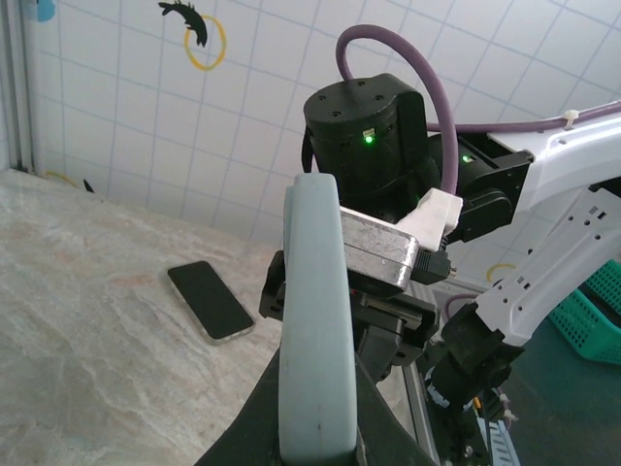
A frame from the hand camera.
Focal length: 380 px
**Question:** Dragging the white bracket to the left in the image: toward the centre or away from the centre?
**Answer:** Toward the centre

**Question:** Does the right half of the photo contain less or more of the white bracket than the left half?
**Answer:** More

